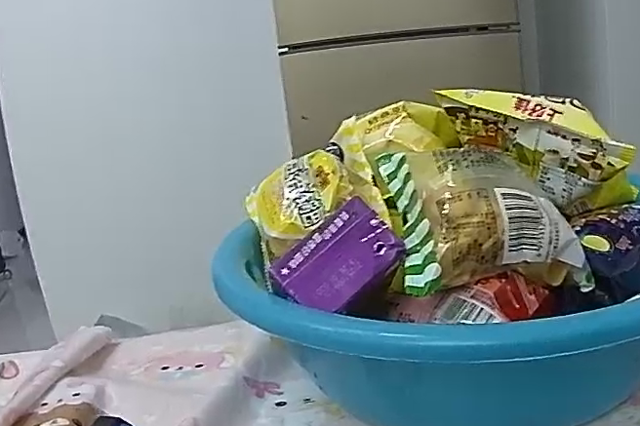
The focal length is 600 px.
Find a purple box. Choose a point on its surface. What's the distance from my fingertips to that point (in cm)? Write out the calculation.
Where the fingertips would meet: pixel (391, 404), depth ≈ 13.1 cm
Purple box: pixel (353, 252), depth ≈ 30.6 cm
Ahead = object depth - fingertip depth = 30.6 - 13.1 = 17.5 cm
Right of the fingertips ≈ -2.0 cm
Down from the fingertips ≈ -3.2 cm
Straight-line distance = √(ahead² + right² + down²) = √(17.5² + (-2.0)² + (-3.2)²) = 17.9 cm
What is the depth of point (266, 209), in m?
0.400
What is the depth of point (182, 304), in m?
1.864
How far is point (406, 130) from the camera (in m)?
0.441
